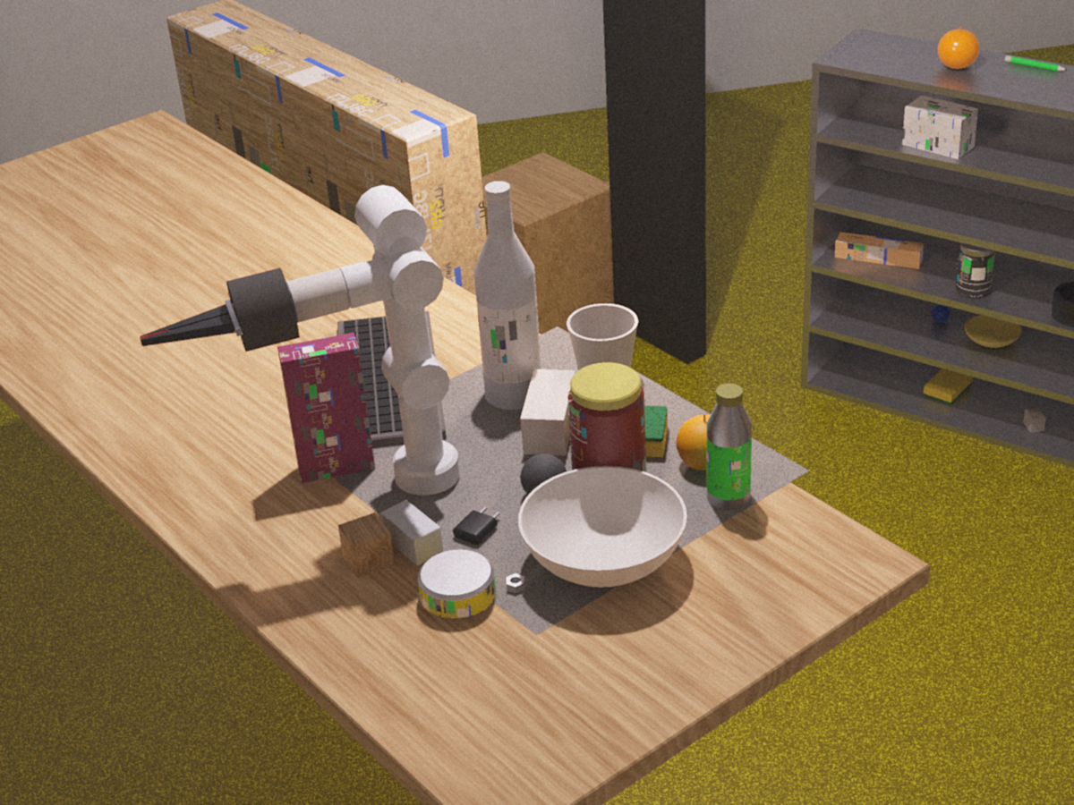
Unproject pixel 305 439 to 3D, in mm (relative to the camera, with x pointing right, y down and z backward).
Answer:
(-280, 45, -2004)

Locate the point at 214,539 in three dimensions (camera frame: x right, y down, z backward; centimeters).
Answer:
(-38.0, 16.2, -195.5)

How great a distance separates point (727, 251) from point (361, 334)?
2093mm

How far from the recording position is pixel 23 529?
3.431 metres

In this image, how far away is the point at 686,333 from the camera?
375.0 cm

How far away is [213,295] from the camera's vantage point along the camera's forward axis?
8.002ft

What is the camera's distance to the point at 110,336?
2358mm

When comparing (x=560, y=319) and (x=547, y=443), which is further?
(x=560, y=319)

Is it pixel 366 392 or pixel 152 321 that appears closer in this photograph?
pixel 366 392

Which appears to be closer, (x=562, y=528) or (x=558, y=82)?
(x=562, y=528)

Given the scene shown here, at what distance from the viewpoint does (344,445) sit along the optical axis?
6.638 feet

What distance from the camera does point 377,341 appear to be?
227.2 cm

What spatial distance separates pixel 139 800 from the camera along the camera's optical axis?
2785 mm

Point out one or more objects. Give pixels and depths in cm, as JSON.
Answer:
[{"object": "box", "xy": [547, 413], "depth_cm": 203.5}, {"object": "cup", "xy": [602, 334], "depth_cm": 219.8}]

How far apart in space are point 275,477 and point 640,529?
46.9 cm

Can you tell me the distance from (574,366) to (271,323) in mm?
568

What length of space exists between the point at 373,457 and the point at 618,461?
0.318 metres

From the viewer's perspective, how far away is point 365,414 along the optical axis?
200.7 centimetres
